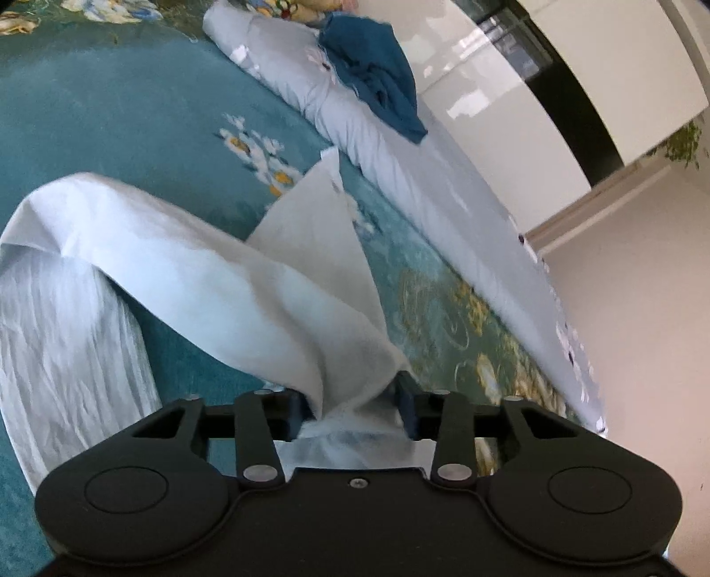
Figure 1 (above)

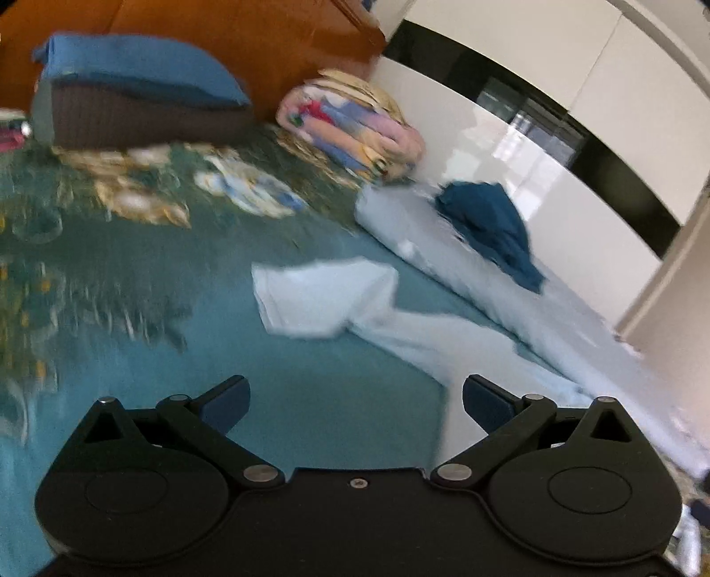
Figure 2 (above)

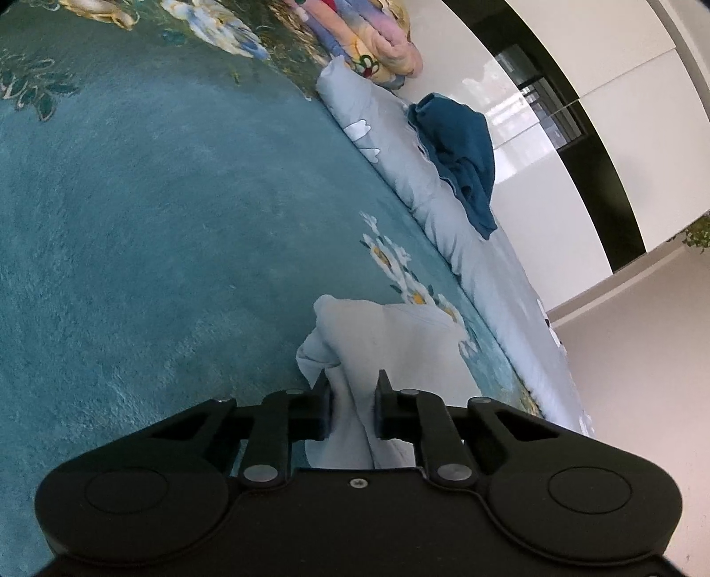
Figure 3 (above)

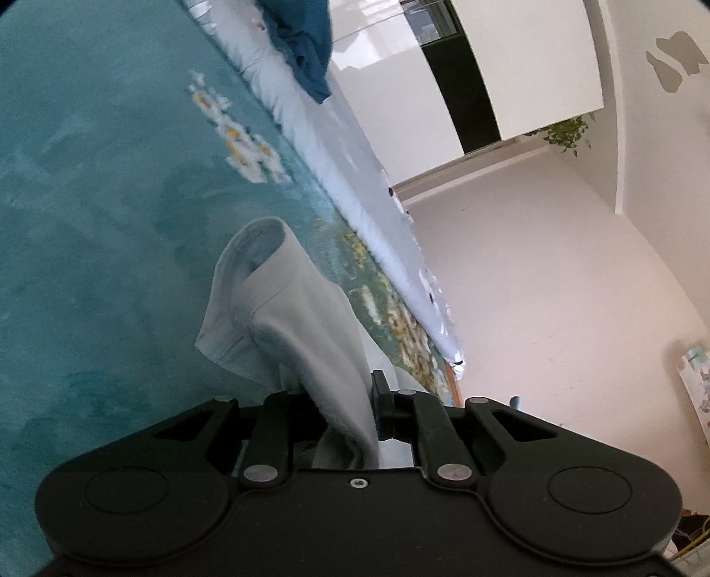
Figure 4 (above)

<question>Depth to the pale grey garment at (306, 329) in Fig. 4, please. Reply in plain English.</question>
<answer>It's about 105 mm away.</answer>
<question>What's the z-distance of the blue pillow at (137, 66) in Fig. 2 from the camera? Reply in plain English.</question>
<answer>I'd say 295 mm.</answer>
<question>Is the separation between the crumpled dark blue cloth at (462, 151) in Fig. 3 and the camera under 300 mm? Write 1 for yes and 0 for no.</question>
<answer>0</answer>
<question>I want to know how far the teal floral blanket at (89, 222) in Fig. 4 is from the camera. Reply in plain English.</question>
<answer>It's roughly 144 mm from the lens.</answer>
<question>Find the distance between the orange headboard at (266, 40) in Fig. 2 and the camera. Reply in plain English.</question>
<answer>About 662 mm.</answer>
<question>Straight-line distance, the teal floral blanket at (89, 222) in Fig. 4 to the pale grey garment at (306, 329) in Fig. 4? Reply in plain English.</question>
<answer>Best guess: 158 mm.</answer>
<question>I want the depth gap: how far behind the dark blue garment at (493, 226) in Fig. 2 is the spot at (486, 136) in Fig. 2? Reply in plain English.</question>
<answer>About 851 mm further away.</answer>
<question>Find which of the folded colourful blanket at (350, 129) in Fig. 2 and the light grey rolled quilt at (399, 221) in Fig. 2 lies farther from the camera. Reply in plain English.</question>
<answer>The more distant is the folded colourful blanket.</answer>
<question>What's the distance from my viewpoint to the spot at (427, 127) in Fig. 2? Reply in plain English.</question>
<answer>Somewhere near 1599 mm.</answer>
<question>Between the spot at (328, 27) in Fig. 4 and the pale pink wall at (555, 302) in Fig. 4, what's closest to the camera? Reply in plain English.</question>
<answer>Looks like the spot at (328, 27) in Fig. 4.</answer>
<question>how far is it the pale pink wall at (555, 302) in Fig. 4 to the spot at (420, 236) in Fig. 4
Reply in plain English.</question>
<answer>About 1556 mm.</answer>
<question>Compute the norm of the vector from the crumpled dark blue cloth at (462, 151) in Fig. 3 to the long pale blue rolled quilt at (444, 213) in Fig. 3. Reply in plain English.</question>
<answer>Around 224 mm.</answer>
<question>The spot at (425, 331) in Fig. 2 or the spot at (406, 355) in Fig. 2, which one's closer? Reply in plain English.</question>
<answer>The spot at (406, 355) in Fig. 2.</answer>
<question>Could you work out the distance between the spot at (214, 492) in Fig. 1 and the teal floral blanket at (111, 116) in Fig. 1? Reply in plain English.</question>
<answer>About 312 mm apart.</answer>
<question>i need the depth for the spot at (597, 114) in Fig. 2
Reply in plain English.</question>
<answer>It's 1256 mm away.</answer>
